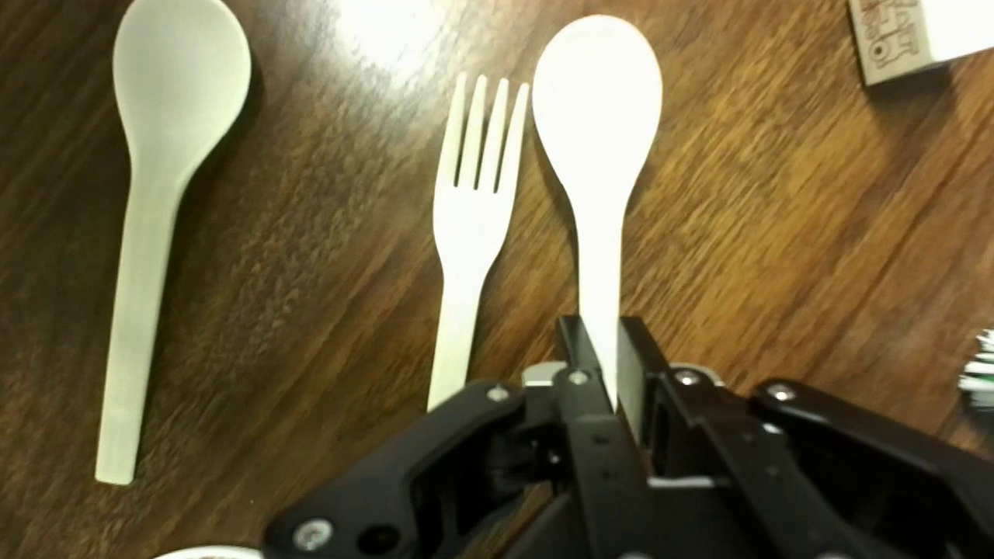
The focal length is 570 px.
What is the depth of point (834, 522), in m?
0.08
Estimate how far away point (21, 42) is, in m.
0.17
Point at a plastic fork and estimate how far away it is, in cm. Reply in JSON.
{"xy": [474, 225], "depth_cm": 17.7}
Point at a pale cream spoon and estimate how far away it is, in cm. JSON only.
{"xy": [598, 100], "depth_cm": 17.0}
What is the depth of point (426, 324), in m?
0.18
